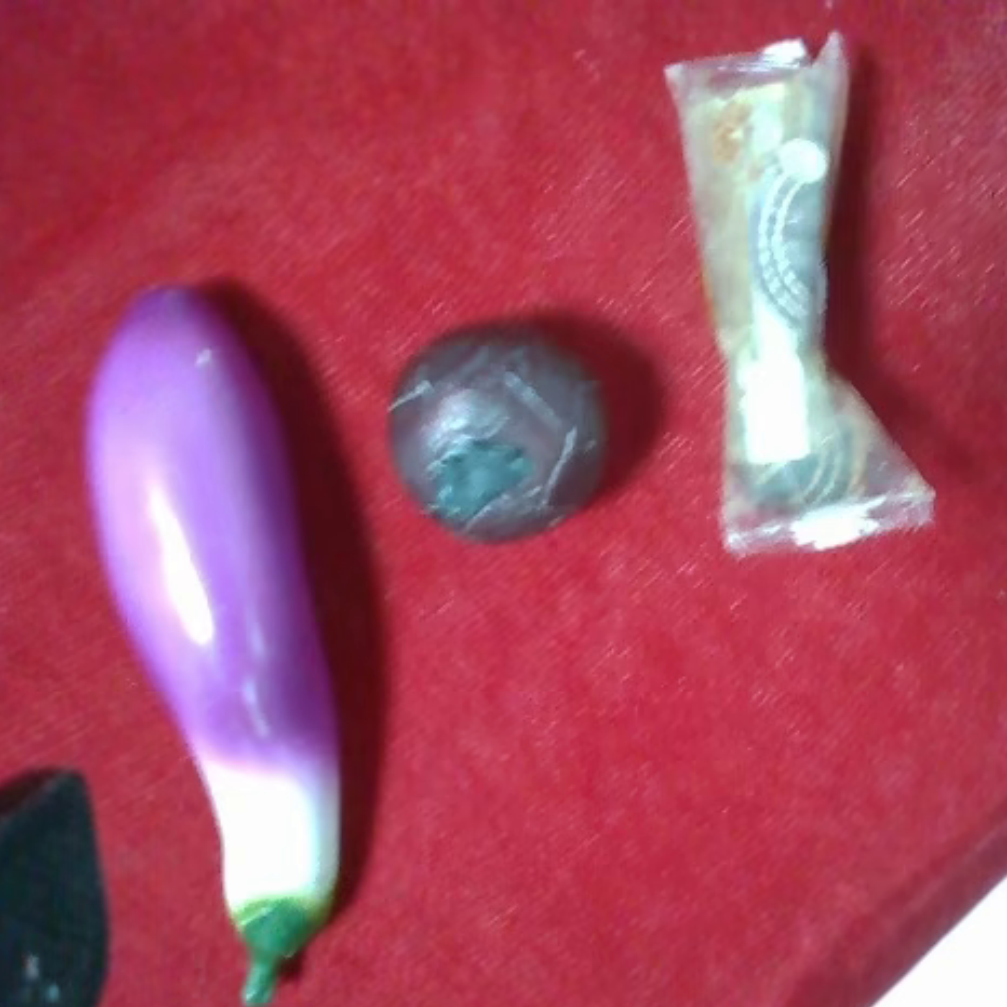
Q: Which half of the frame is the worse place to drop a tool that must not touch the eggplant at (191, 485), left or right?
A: Left
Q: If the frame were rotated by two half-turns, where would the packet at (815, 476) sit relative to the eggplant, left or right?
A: Right
